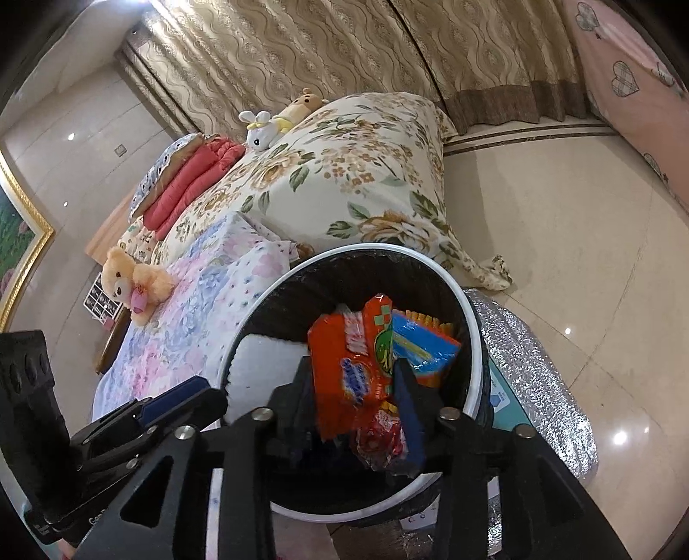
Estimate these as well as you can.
sensor-to-point at (340,154) distance (cm): 53
sensor-to-point at (304,298) distance (cm): 25
the point at (401,387) range from camera (cm): 10
the point at (473,398) range from camera (cm): 11
the point at (222,130) camera distance (cm): 151
